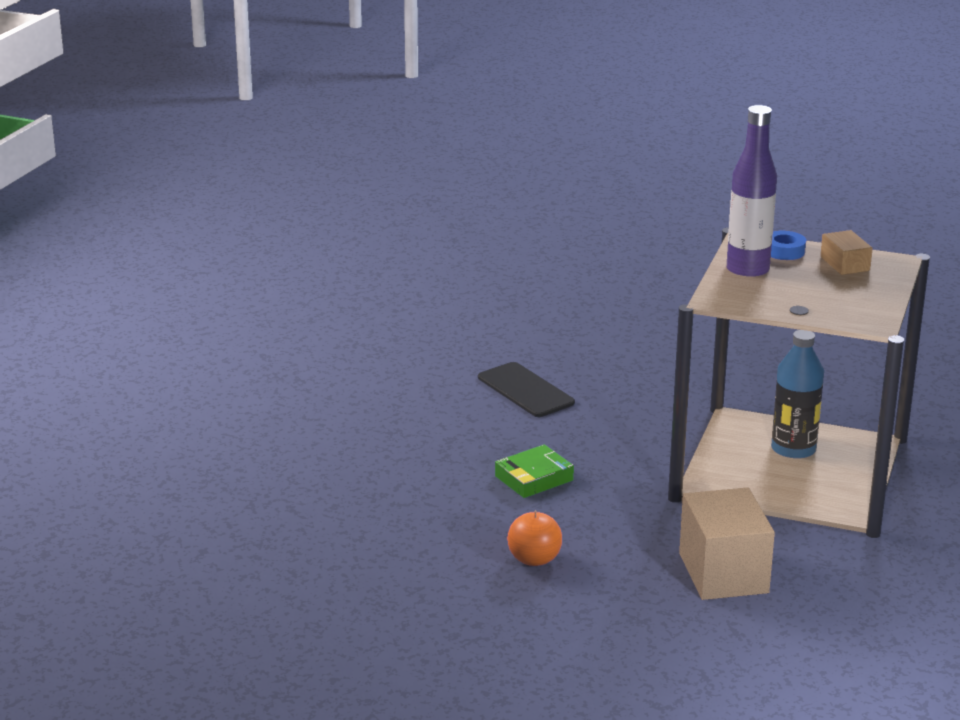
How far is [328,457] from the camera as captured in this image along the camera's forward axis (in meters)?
2.763

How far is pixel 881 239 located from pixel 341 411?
1133 millimetres

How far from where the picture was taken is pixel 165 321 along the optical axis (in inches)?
123.97

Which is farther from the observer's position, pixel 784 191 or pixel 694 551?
pixel 784 191

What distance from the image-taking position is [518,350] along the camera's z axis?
3.061 metres

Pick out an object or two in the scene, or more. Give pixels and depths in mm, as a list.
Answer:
- phone [526,389]: 2928 mm
- bottle [798,399]: 2705 mm

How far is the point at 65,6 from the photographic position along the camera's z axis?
466.2 centimetres

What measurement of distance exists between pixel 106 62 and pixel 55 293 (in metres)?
1.199

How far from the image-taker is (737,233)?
2.592m

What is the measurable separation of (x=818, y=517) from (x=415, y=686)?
2.144ft

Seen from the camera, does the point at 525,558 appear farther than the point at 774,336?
No

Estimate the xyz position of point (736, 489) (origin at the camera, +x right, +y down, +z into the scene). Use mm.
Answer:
(337, 170, 2508)

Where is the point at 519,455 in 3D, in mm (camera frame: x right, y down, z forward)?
(56, 136, 2718)

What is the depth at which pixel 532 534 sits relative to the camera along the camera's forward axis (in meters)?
2.480

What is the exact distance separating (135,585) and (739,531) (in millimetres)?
782

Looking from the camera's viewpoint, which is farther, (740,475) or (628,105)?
(628,105)

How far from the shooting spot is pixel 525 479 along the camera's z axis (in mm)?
2661

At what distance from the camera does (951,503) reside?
2.657 m
